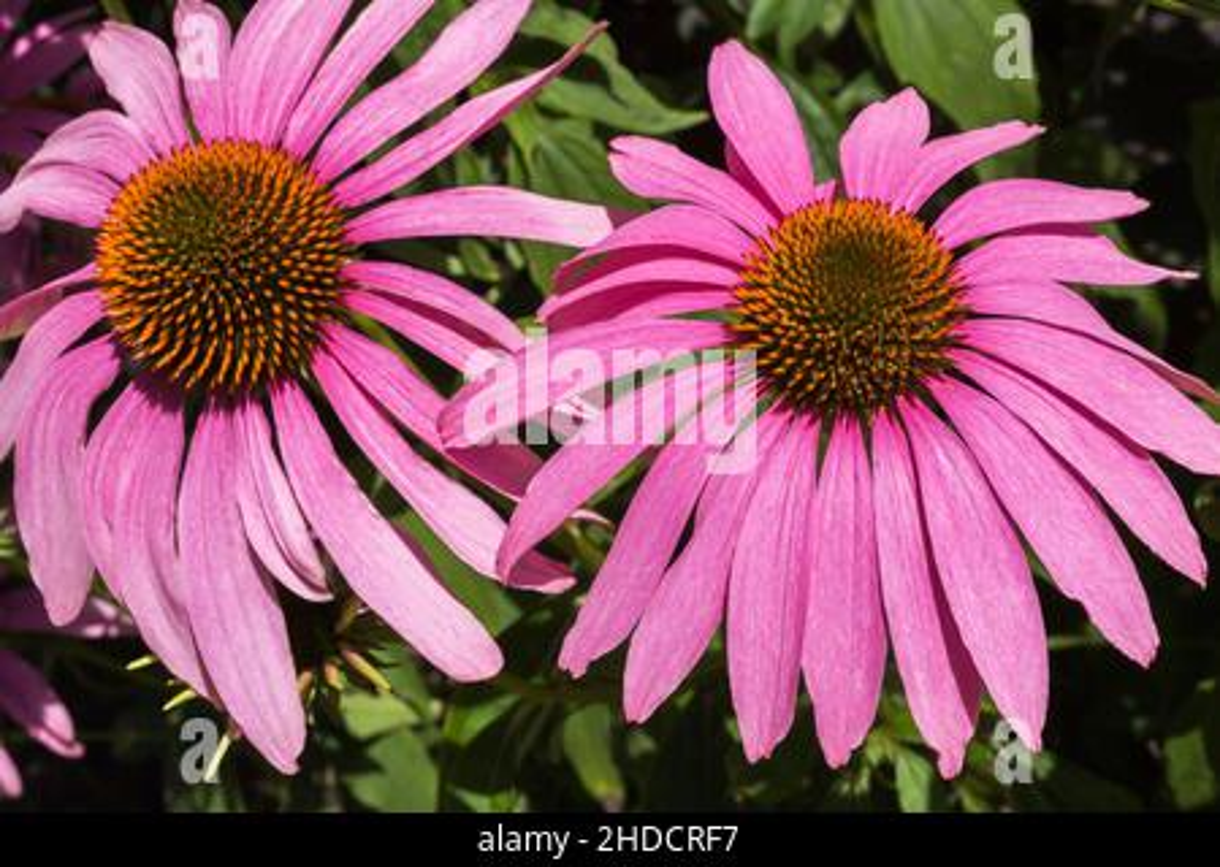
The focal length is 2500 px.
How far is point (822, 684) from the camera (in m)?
0.300
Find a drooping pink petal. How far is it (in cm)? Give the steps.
Location: (920, 608)
Endpoints: (877, 418), (955, 773)
Apparent span = √((955 - 877)² + (773 - 418)²) = 363 px
Physical span ≈ 4.4 cm
Distance from the camera = focal length × physical span / apparent span = 2500 × 4.4 / 363 = 30.3 cm
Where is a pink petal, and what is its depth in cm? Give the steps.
Location: (234, 600)
Endpoints: (204, 407), (280, 770)
Apparent span = √((280 - 204)² + (770 - 407)²) = 371 px
Physical span ≈ 4.7 cm
Distance from the camera = focal length × physical span / apparent span = 2500 × 4.7 / 371 = 31.7 cm
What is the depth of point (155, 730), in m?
0.448
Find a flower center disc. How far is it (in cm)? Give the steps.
Location: (223, 266)
Endpoints: (155, 372), (288, 155)
Apparent span = √((288 - 155)² + (372 - 155)²) = 255 px
Physical span ≈ 3.3 cm
Distance from the camera = focal length × physical span / apparent span = 2500 × 3.3 / 255 = 32.4 cm
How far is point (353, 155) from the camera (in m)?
0.333
